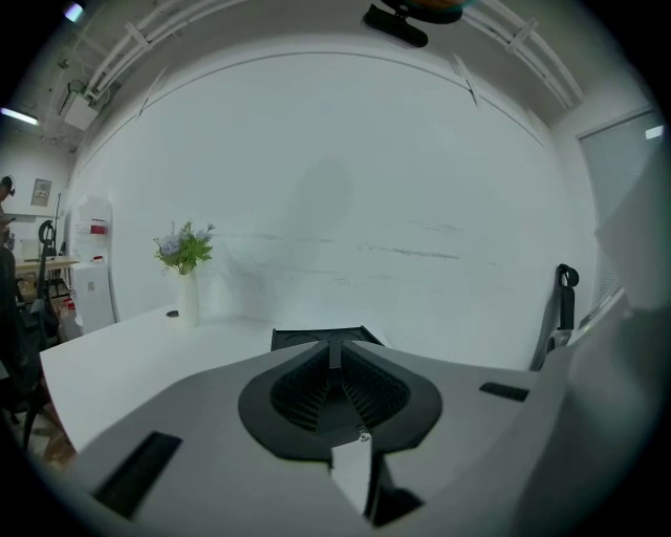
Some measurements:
the spot at pixel [441, 299] depth from viewpoint: 53 cm
the spot at pixel [452, 232] depth estimate: 51 cm
measured depth of the spot at pixel [319, 246]: 51 cm
depth to the spot at pixel [427, 226]: 51 cm
